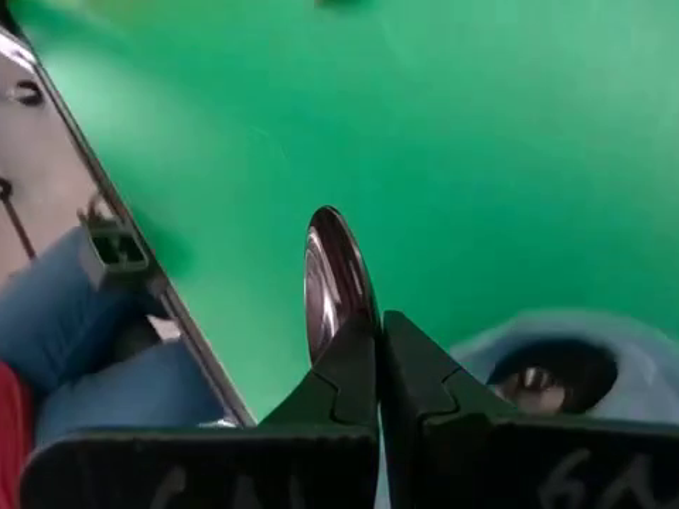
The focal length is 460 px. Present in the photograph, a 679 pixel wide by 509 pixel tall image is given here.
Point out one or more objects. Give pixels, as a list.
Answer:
- teal-handled spoon [327,290]

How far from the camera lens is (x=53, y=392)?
67.3cm

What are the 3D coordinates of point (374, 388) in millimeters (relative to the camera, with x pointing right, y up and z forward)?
(5, -20, 70)

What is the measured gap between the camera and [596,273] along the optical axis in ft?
0.755

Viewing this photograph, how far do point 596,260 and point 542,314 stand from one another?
0.037 m

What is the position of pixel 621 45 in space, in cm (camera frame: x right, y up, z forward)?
(13.3, 9.9, 22.1)

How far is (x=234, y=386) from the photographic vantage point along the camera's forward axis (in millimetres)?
364

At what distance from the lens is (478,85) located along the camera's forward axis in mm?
258

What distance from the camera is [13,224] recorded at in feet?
7.007

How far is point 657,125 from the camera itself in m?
0.215

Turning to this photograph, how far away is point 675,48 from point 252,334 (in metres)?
0.306

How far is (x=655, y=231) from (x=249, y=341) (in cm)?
27.2

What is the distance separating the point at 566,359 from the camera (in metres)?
0.235

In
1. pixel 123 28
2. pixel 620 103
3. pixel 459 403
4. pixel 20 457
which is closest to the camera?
pixel 459 403

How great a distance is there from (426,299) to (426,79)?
0.130 m

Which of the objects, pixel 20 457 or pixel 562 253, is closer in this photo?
pixel 562 253

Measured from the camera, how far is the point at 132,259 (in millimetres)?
396

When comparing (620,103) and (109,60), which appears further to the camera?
(109,60)
